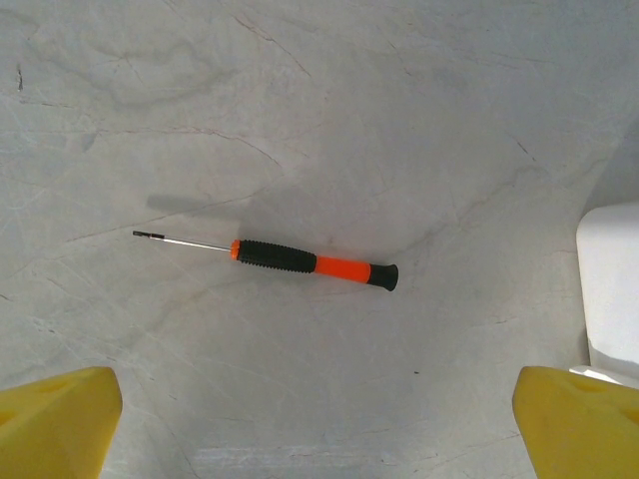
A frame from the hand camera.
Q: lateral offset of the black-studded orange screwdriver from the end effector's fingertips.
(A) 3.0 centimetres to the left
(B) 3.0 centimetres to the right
A
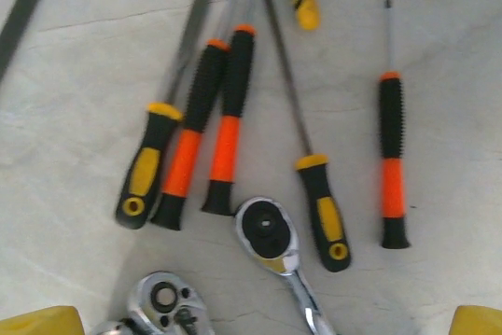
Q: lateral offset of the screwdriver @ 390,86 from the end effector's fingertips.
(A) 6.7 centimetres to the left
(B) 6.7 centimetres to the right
B
